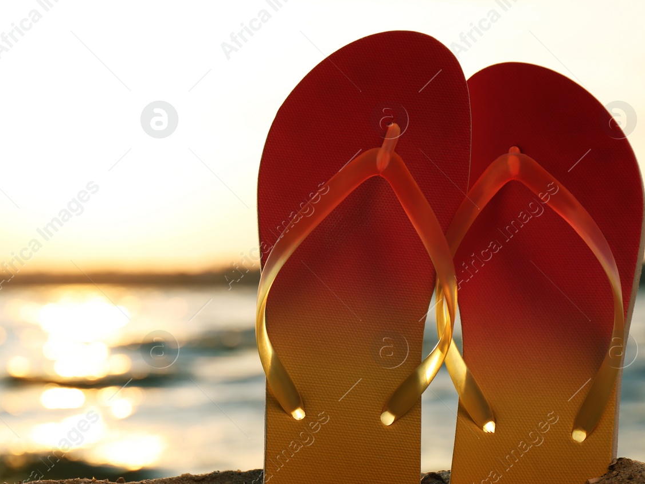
<question>Quick one: depth of the v-shaped strap at column 316, row 217, in inches? Leave out the unit.</question>
<answer>15.4</answer>
<question>Give me the depth of the flip flop at column 355, row 262. (in inches) Leave out the unit.</question>
<answer>16.3</answer>
<question>Would point column 362, row 334 be more than 9 inches from the camera in this shot?</question>
<answer>Yes</answer>
<question>How far back from the lens is point column 479, row 281, in inches? Leave out the unit.</question>
<answer>16.7</answer>
<question>What distance is point column 594, row 438 from the camera at, in inches? Leave out the unit.</question>
<answer>15.4</answer>
<question>Tell me the distance from the viewpoint to point column 501, row 451. (in inches) Leave out the unit.</question>
<answer>15.7</answer>
<question>how far point column 594, row 438 from the v-shaped strap at column 316, row 217
(in inches) Leave out the unit.</question>
<answer>6.4</answer>
